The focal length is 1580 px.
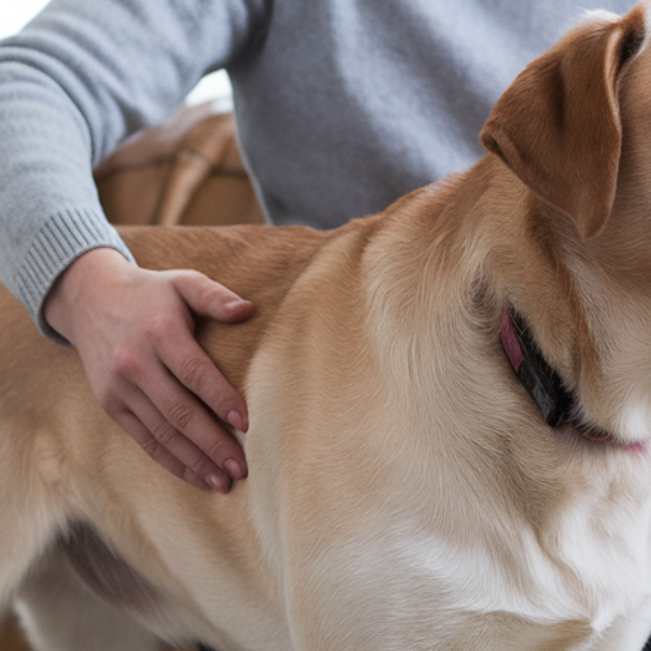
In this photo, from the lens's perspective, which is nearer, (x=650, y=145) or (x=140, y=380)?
(x=650, y=145)

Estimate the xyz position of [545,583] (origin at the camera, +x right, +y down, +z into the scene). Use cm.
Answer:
(17, 20, 118)

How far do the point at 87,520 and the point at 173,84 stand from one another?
1.52 ft

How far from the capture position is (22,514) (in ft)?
5.12

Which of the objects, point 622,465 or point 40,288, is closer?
point 622,465

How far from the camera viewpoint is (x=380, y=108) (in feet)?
5.49

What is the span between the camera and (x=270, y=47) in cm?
174

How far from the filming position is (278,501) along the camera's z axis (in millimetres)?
1308

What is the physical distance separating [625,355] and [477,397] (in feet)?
0.38

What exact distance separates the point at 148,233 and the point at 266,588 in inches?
17.1

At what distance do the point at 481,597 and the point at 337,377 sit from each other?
218mm

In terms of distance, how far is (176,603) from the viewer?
156cm

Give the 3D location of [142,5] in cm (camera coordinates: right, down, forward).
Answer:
(-18, -32, 166)

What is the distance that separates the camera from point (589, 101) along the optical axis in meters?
1.14

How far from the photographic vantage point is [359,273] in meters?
1.33

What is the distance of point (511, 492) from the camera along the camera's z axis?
1.19 metres

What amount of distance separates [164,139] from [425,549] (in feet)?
5.77

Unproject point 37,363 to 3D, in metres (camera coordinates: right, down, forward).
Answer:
(-0.28, 0.04, 1.57)

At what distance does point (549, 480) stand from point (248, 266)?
43cm

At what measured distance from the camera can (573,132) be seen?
1135 millimetres

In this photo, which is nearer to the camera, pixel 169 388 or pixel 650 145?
pixel 650 145
